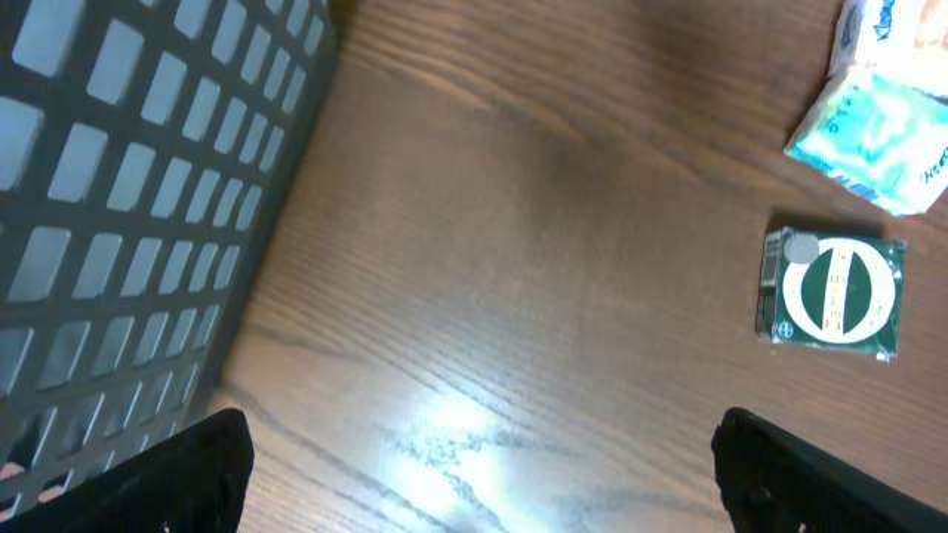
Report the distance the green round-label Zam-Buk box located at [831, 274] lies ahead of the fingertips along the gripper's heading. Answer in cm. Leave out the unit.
15.9
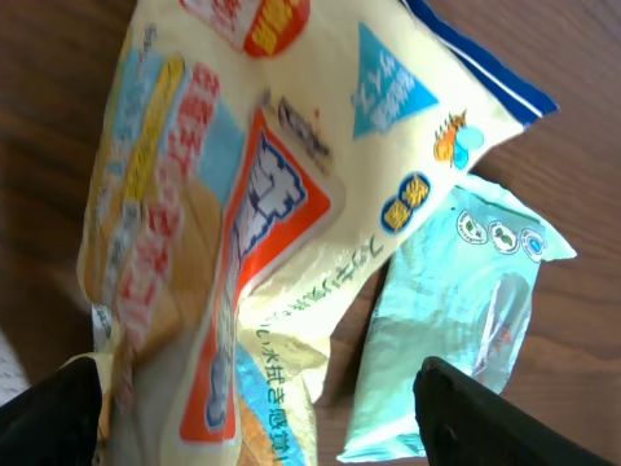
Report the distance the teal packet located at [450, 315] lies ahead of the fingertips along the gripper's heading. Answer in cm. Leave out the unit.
5.8
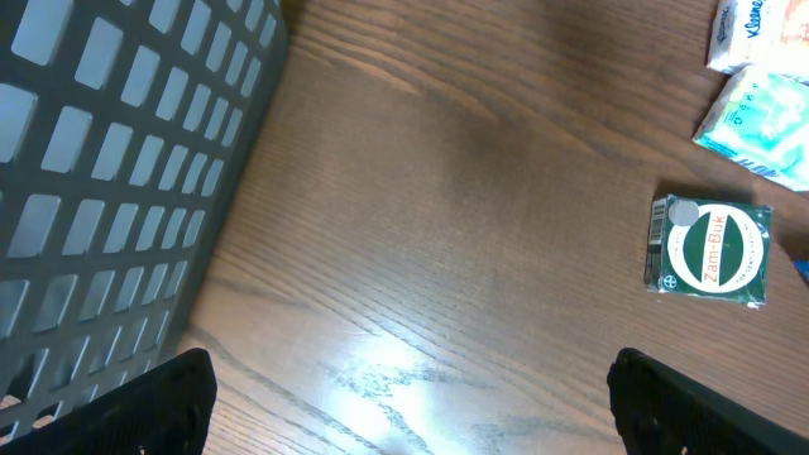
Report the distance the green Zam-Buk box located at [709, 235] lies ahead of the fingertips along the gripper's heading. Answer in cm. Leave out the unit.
15.8
